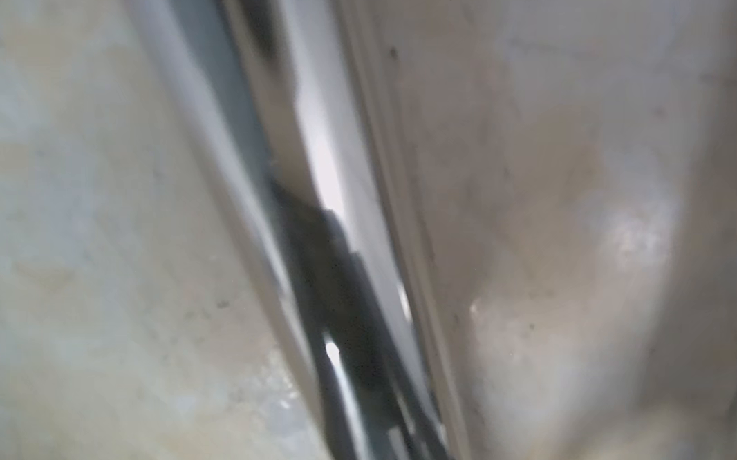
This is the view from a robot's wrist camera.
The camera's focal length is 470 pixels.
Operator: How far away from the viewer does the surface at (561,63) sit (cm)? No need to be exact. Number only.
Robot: 6
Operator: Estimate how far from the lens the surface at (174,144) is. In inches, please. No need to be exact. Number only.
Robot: 3
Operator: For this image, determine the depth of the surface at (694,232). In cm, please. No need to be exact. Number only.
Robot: 7
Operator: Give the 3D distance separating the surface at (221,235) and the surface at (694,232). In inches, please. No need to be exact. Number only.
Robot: 3
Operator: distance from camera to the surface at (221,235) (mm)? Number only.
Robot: 84
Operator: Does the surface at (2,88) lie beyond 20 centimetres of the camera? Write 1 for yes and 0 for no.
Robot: 0
